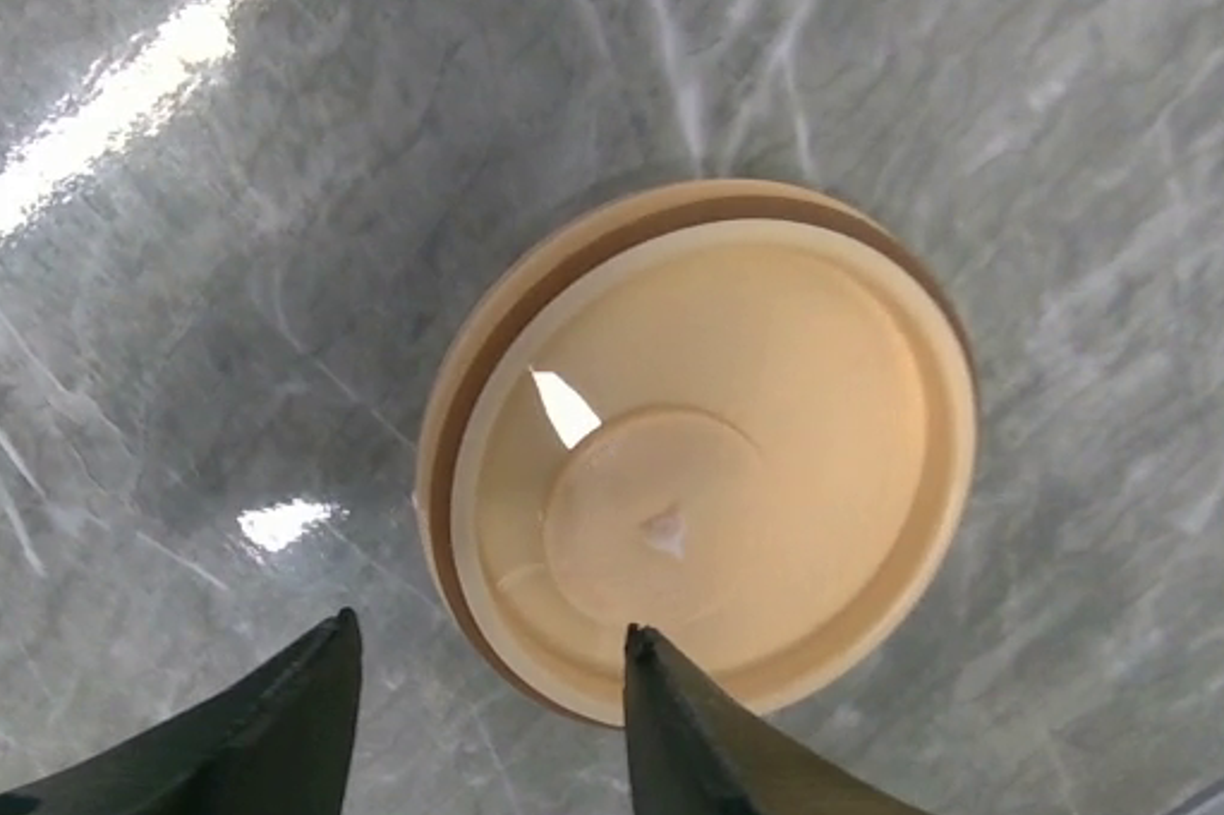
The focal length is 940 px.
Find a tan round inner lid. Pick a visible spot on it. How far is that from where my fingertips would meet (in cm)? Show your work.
Where the fingertips would meet: at (491, 642), depth ≈ 14.9 cm
Tan round inner lid: at (719, 442), depth ≈ 17.9 cm
Forward = object depth - fingertip depth = 17.9 - 14.9 = 3.0 cm
Right of the fingertips ≈ 4.2 cm
Down from the fingertips ≈ -3.5 cm
Distance = sqrt(forward^2 + right^2 + down^2) = sqrt(3.0^2 + 4.2^2 + (-3.5)^2) = 6.2 cm
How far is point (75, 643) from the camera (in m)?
0.185
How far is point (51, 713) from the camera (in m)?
0.190
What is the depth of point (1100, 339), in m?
0.199
